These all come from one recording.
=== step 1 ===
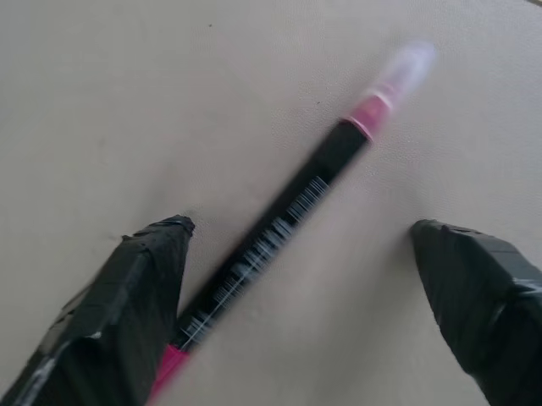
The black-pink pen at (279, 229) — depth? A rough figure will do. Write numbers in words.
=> ten centimetres
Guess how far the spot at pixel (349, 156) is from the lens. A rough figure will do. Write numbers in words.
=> ten centimetres
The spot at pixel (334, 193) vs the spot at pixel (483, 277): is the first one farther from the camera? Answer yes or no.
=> yes
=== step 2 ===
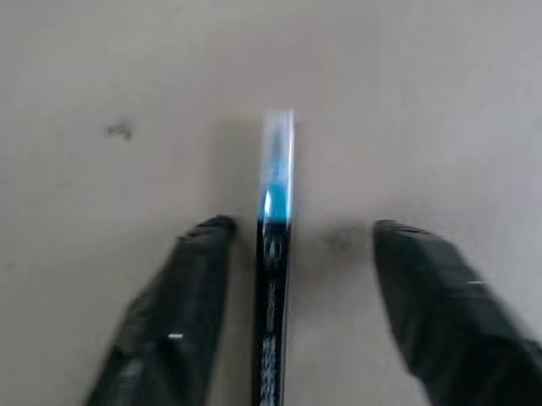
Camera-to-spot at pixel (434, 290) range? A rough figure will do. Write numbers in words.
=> six centimetres
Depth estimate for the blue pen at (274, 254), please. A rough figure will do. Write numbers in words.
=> ten centimetres
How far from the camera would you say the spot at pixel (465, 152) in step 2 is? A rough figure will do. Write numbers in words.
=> eleven centimetres
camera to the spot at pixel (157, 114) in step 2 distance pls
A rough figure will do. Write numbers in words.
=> twelve centimetres
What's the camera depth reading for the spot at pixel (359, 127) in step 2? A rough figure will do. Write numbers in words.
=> eleven centimetres
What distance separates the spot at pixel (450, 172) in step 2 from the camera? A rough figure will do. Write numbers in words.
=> eleven centimetres
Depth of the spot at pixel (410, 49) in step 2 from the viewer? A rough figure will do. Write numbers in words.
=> twelve centimetres
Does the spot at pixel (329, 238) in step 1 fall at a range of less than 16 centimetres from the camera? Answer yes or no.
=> yes
